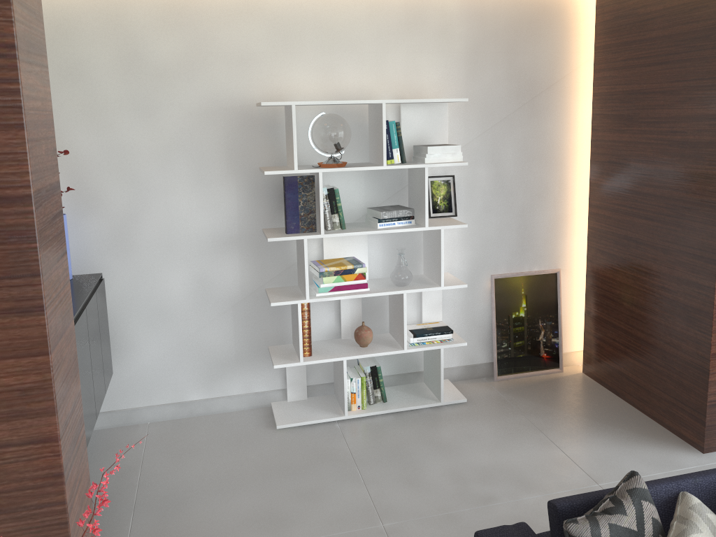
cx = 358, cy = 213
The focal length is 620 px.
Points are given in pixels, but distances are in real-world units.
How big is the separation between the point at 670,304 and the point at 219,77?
8.96ft

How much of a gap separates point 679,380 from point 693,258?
0.67 meters

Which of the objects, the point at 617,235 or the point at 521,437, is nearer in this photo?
the point at 521,437

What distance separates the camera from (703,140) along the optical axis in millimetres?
3013

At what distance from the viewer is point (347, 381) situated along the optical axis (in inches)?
141

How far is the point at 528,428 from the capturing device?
3.43 meters

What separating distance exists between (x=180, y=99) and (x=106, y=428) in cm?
192

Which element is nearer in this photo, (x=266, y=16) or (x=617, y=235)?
(x=266, y=16)

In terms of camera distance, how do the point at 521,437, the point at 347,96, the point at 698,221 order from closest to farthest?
the point at 698,221, the point at 521,437, the point at 347,96

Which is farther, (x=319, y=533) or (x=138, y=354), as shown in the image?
(x=138, y=354)

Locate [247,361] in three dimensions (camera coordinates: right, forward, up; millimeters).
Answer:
(-662, 3691, -887)

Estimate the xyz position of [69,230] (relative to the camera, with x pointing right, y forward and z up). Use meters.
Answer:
(-1.56, 3.34, -0.09)

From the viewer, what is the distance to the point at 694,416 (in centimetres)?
318

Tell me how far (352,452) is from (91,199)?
6.36ft

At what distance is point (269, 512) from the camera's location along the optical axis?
276 centimetres

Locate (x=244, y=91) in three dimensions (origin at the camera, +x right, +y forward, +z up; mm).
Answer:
(-635, 3453, 679)

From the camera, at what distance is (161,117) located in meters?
3.37

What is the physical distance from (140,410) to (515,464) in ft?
6.90

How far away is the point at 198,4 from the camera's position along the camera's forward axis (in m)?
3.33

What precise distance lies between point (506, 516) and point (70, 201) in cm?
267

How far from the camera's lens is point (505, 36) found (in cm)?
378

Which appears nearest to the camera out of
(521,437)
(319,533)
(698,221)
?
(319,533)

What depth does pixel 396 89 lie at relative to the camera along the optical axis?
3.66 m
